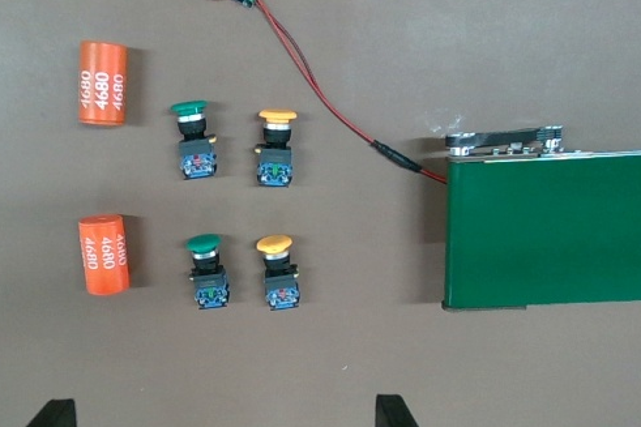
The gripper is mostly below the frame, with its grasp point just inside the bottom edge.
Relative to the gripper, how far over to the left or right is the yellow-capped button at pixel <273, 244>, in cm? Relative to the jaws, the side-to-side position of the yellow-capped button at pixel <273, 244> is 2.3 cm to the right.
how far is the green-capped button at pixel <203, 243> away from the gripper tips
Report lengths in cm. Distance from the claw tips to the green-capped button at pixel <203, 243> is estimated at 39.0 cm.
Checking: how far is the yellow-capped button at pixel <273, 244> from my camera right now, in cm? The yellow-capped button at pixel <273, 244> is at a depth of 54.6 cm.
